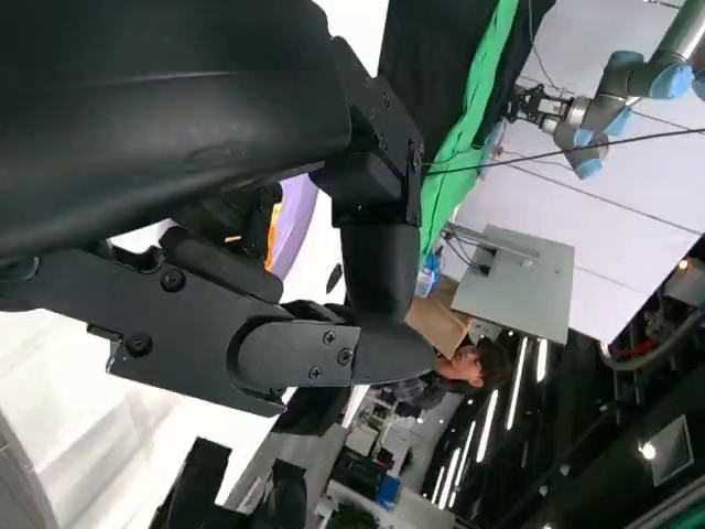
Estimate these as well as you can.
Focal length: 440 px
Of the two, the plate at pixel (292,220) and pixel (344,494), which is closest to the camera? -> plate at pixel (292,220)
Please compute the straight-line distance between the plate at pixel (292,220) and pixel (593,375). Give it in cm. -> 482.0
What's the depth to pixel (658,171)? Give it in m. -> 1.782
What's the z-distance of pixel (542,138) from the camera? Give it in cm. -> 189.5
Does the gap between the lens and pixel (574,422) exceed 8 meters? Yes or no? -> no
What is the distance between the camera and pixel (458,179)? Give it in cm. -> 111.2
